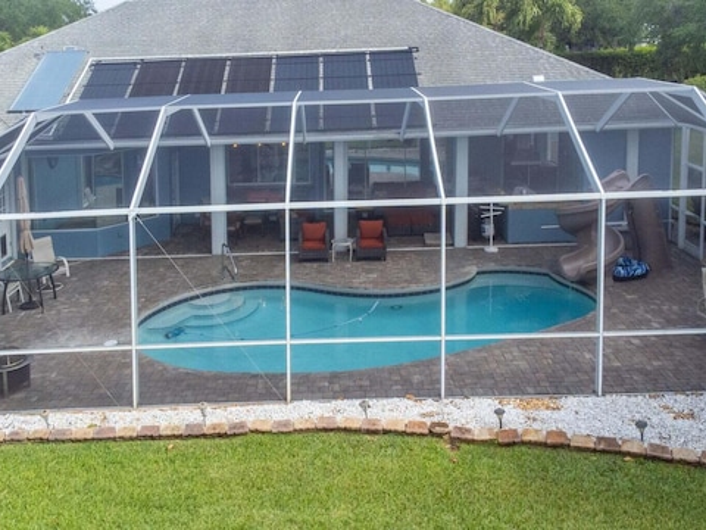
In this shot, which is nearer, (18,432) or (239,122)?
(18,432)

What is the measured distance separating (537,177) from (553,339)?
336 inches

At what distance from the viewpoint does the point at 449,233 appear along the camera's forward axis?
22031 mm

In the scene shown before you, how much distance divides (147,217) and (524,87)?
10.2m

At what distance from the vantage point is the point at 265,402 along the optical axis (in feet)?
38.8

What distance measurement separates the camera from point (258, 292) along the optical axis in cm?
1859

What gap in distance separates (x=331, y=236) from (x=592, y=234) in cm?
632

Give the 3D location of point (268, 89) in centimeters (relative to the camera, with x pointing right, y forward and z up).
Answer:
(-203, 2144, 422)

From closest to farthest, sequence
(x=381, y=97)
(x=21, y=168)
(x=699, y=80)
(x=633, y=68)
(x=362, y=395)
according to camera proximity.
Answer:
(x=362, y=395) → (x=381, y=97) → (x=21, y=168) → (x=699, y=80) → (x=633, y=68)

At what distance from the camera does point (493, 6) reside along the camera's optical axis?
151 ft

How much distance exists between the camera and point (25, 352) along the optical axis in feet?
38.1

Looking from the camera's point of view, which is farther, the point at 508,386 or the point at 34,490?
the point at 508,386

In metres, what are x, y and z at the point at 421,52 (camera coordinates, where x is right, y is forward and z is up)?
(1.81, 23.45, 5.62)

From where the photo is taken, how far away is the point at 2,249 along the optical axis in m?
19.2

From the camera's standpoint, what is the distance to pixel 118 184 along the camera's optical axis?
71.3 feet

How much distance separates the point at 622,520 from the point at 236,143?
14307 mm

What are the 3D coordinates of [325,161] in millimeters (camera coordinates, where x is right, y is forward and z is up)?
(-687, 22576, 2630)

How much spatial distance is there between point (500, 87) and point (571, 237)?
5.18m

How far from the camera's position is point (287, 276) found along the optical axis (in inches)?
440

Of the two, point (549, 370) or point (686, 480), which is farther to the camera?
point (549, 370)

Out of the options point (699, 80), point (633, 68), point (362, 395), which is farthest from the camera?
point (633, 68)

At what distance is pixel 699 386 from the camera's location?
39.1ft

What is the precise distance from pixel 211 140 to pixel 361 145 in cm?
381
